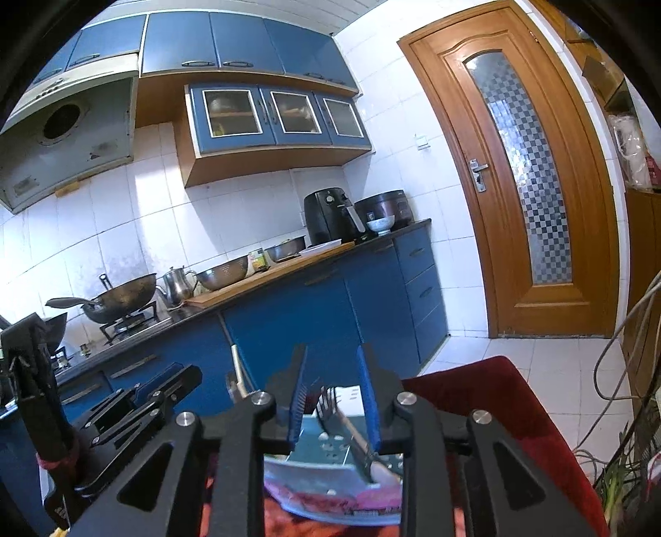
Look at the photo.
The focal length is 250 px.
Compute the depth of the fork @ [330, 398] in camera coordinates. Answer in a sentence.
The distance from the camera to the fork @ [330, 398] comes out to 21.0 cm.
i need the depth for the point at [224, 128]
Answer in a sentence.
The camera sees the point at [224, 128] at a depth of 83.8 cm.
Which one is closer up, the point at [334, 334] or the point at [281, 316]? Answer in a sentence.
In this photo, of the point at [334, 334] and the point at [281, 316], the one closer to the camera is the point at [281, 316].
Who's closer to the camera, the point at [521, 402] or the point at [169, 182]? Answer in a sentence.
When the point at [521, 402] and the point at [169, 182] are compared by distance to the camera, the closer is the point at [521, 402].
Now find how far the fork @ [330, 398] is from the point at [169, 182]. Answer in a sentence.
The direct distance between the point at [169, 182] and the fork @ [330, 398] works out to 122.9 cm.
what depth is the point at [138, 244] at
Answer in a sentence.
The point at [138, 244] is at a depth of 86.9 cm.
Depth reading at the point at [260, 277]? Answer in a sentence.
The point at [260, 277] has a depth from the camera of 72.7 cm.
